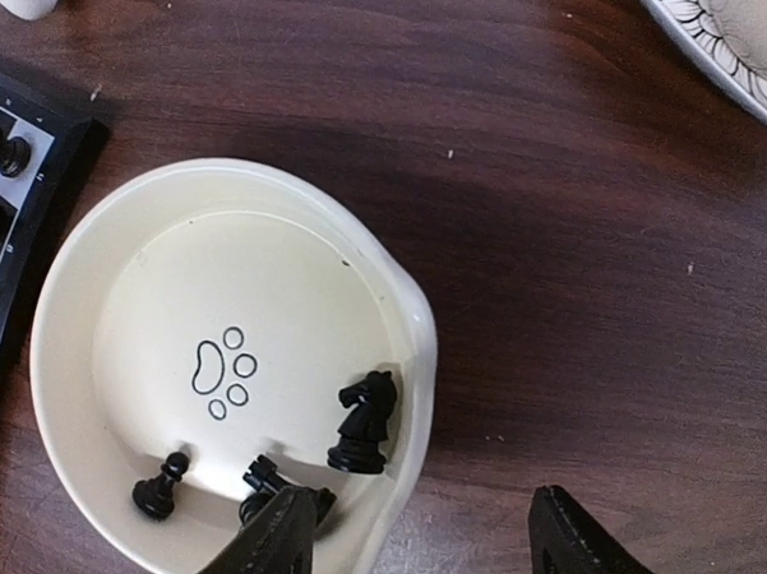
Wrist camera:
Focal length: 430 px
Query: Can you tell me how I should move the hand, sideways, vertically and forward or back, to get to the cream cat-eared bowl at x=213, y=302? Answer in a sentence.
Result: Getting the fingertips onto the cream cat-eared bowl at x=213, y=302 requires moving 2.6in left, 1.1in up and 2.1in forward.
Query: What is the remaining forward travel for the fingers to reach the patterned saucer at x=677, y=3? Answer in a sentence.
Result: The patterned saucer at x=677, y=3 lies ahead of the gripper tips, along the gripper axis, by 5.2in.
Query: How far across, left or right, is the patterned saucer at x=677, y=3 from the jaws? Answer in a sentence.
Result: The left-right offset of the patterned saucer at x=677, y=3 with respect to the end effector is 4.9in right.
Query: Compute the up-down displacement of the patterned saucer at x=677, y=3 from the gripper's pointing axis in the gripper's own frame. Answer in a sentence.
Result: On the wrist cam picture, the patterned saucer at x=677, y=3 is away from where the fingers aim, vertically, by 5.9in up.
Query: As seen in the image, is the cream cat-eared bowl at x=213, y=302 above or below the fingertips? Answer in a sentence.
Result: In the image, the cream cat-eared bowl at x=213, y=302 is above the fingertips.
